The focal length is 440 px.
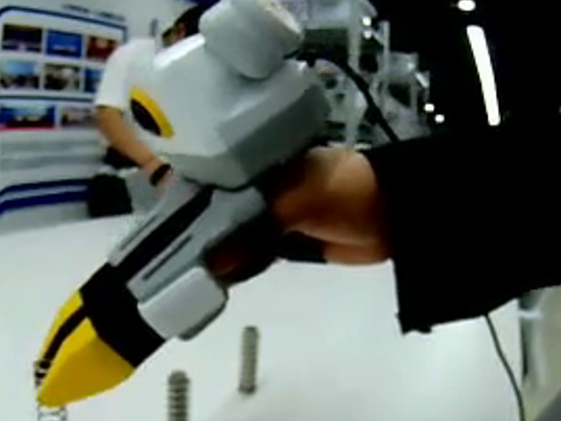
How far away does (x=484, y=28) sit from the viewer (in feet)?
13.841

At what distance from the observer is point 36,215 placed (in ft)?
7.459

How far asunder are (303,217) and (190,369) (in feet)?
0.831

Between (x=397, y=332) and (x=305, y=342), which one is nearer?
(x=305, y=342)

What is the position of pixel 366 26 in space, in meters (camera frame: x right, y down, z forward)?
(0.518, -1.110, 2.434)

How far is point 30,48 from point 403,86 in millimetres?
3025

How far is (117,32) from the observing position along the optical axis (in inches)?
104.30

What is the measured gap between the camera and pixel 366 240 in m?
0.216

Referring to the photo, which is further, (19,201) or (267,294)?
(19,201)

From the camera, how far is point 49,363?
0.598 feet

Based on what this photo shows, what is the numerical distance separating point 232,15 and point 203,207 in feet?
0.304

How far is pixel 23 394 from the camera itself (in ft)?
0.978

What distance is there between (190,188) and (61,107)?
2.539 metres

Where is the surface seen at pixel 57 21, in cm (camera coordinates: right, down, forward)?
(-121.9, -120.8, 222.8)

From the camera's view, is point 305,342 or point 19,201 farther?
point 19,201

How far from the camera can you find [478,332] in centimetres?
56.9

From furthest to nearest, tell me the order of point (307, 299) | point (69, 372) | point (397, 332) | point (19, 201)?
point (19, 201)
point (307, 299)
point (397, 332)
point (69, 372)

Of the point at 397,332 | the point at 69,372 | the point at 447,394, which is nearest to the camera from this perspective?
the point at 69,372

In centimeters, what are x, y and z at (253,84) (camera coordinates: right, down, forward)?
(-0.9, -5.0, 17.0)

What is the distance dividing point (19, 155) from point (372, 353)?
2.314 m

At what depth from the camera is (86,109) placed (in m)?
2.527

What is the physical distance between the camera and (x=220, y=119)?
0.165 meters

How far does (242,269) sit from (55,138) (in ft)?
8.367
